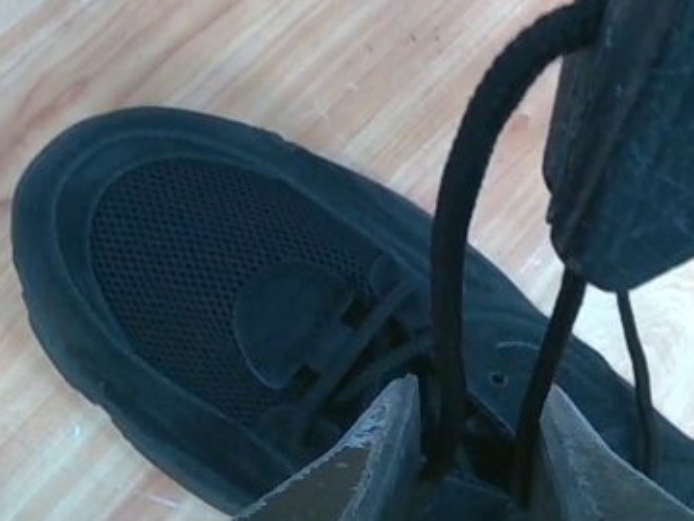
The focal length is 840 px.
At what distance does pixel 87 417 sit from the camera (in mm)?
252

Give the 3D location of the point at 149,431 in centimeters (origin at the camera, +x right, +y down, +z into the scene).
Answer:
(-4.7, 4.2, 21.2)

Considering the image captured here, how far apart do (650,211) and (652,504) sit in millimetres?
35

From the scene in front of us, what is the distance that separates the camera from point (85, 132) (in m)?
0.21

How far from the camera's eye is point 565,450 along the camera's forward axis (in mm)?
106

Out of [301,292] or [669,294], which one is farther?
[669,294]

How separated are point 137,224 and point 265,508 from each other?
11.9cm

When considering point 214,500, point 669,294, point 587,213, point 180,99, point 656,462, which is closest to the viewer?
point 587,213

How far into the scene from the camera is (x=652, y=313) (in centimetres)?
28.8

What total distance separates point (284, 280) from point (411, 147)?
10.3 cm

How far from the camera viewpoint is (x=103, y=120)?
0.21 m

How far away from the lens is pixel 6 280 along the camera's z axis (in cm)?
25.4

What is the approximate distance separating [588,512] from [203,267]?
126 mm

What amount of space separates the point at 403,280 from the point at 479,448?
1.70 inches

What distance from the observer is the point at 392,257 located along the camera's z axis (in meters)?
0.21

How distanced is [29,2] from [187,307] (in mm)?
126

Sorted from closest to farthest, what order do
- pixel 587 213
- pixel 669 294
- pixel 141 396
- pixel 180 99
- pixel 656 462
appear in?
pixel 587 213
pixel 656 462
pixel 141 396
pixel 180 99
pixel 669 294

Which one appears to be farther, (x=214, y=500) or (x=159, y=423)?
(x=214, y=500)

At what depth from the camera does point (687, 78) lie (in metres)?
0.06

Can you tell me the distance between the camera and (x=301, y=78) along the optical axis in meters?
0.28

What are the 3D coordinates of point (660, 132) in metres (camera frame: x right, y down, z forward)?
(0.026, -0.011, 0.066)

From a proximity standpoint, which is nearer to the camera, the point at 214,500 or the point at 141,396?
the point at 141,396

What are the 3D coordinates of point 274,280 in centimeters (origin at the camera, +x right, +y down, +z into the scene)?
(-1.6, 0.5, 19.5)
